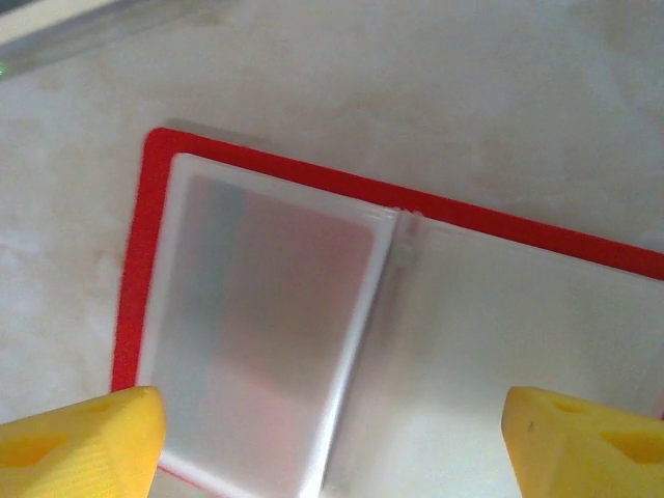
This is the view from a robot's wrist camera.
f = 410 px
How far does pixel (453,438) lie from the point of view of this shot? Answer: Around 10.6 centimeters.
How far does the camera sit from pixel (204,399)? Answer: Around 12.0 centimeters.
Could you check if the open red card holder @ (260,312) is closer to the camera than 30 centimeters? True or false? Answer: True.
